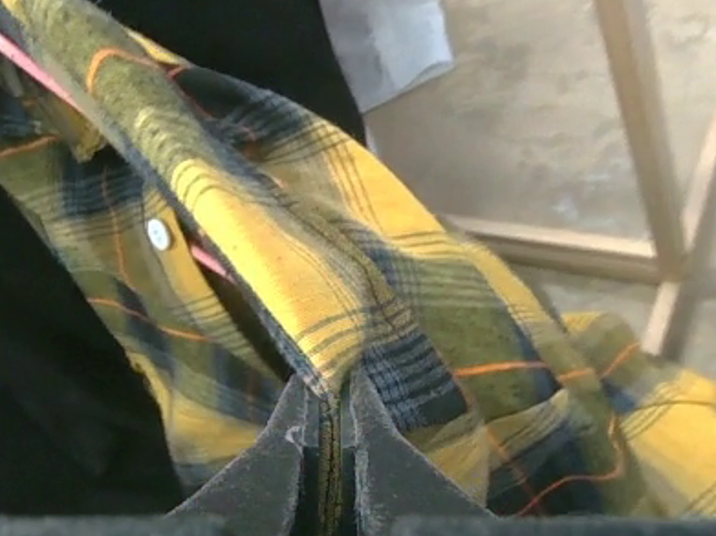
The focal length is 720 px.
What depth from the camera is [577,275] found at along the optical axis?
0.55 metres

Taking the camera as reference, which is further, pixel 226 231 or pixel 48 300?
pixel 48 300

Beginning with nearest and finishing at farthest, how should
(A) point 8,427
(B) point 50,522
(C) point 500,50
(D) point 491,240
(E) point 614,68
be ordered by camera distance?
(B) point 50,522 < (E) point 614,68 < (A) point 8,427 < (D) point 491,240 < (C) point 500,50

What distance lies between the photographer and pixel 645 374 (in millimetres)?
357

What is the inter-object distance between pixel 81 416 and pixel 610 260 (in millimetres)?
388

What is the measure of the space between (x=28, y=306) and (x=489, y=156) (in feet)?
1.32

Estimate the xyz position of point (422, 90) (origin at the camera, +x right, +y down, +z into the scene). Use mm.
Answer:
(64, -177, 733)

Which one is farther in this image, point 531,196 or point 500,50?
point 500,50

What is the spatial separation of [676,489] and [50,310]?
41.1cm

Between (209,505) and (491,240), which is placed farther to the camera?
(491,240)

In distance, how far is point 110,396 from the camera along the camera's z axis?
499 mm

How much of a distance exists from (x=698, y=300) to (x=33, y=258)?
461mm

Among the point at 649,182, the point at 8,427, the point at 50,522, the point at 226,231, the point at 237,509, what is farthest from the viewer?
the point at 8,427

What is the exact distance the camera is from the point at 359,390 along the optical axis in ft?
0.42

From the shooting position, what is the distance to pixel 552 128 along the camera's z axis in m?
0.63

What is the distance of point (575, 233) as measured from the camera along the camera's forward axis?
57.4cm

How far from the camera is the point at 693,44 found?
23.99 inches

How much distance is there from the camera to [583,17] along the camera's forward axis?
0.68 m

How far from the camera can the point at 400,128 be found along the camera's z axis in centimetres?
72.1

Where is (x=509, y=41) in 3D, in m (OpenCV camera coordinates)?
(0.146, -0.218, 0.709)

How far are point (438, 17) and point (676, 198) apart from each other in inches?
15.98

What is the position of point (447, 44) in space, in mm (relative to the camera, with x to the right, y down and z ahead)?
(90, -224, 740)

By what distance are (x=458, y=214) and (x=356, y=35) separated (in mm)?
264
